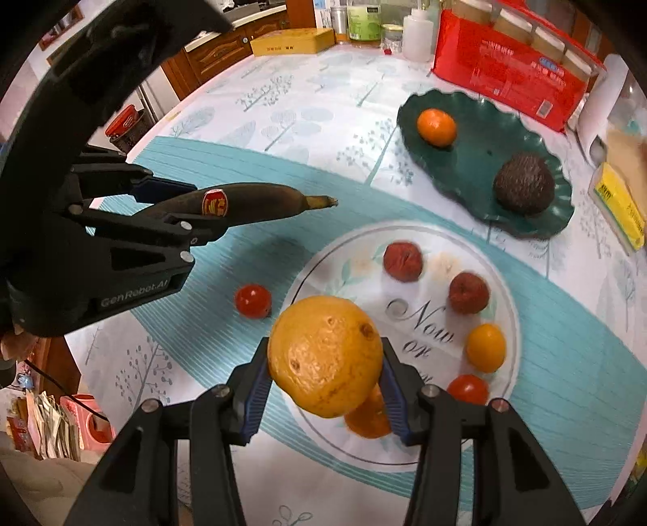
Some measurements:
Question: Find the distance between the small yellow fruit seen at 485,346 and the camera.
Answer: 0.140 m.

Question: how far the loose cherry tomato seen at 253,300 from the small yellow fruit seen at 485,346
Answer: roughly 0.169 m

Question: Q: distance between the green plate seen at 485,134 and the white plate seen at 423,303?
Answer: About 0.252 m apart.

